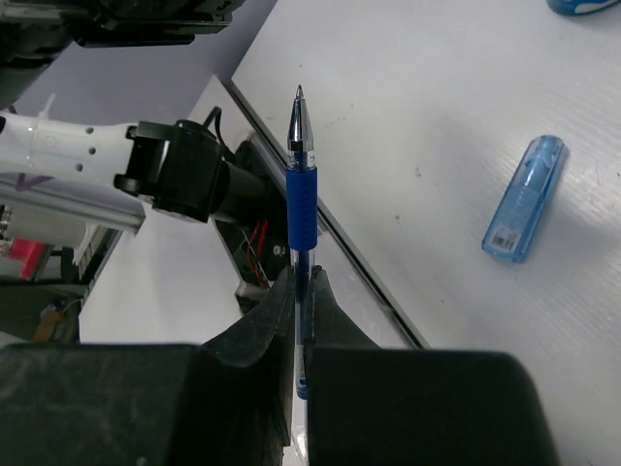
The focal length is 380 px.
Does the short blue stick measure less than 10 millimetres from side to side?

no

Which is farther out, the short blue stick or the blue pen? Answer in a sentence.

Depth comparison of the short blue stick and the blue pen: the farther is the short blue stick.

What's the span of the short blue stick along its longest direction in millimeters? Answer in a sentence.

The object referred to as the short blue stick is roughly 85 millimetres long.

